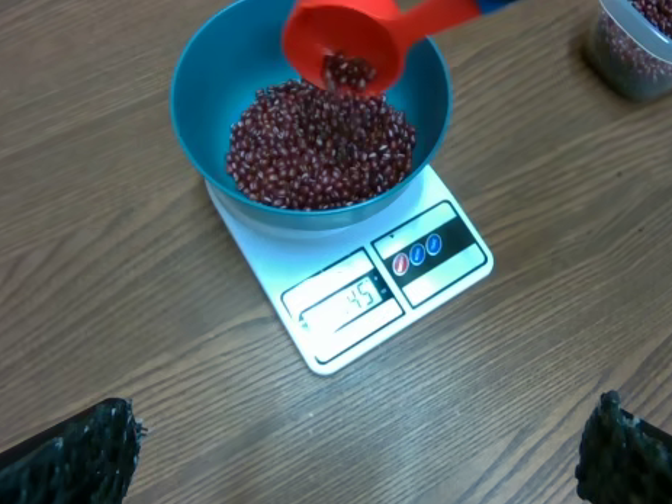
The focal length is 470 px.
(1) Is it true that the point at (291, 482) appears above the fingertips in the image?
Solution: no
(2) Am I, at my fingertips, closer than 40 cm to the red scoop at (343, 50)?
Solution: yes
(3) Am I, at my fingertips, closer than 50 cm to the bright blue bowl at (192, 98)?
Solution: yes
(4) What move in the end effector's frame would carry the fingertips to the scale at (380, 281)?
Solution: right: 0.9 cm, down: 8.6 cm and forward: 21.8 cm
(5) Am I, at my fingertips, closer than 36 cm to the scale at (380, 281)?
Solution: yes
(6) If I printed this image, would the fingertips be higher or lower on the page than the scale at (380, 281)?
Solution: lower
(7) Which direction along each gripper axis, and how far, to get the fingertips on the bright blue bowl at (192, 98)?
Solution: left: 10.9 cm, up: 3.4 cm and forward: 23.4 cm
